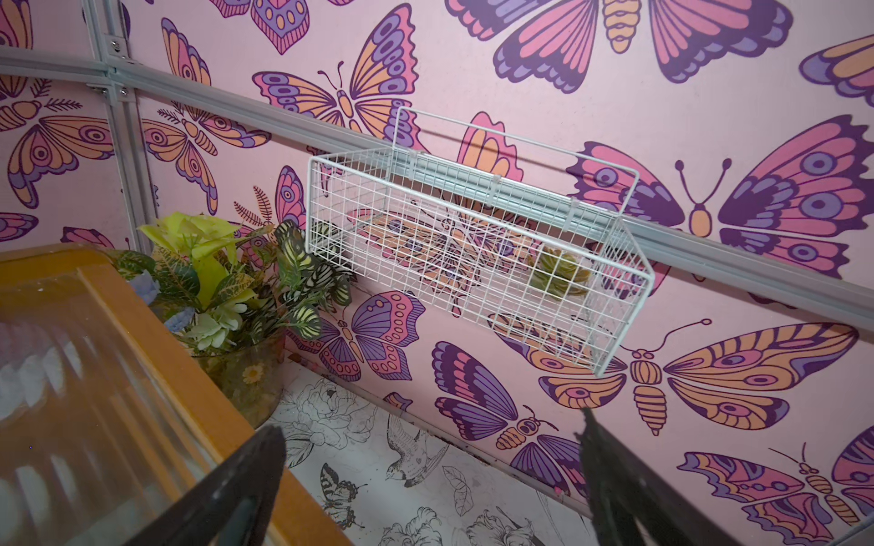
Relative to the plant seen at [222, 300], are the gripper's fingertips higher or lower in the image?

In the image, the gripper's fingertips appear lower than the plant seen at [222, 300].

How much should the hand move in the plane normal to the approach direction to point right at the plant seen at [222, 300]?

The in-plane displacement from the gripper axis to the plant seen at [222, 300] amounts to 10.3 inches left and 4.6 inches down.

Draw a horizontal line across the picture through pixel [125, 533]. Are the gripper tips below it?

No.

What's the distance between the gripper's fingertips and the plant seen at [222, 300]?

The plant seen at [222, 300] lies roughly 15.3 inches from the fingertips.

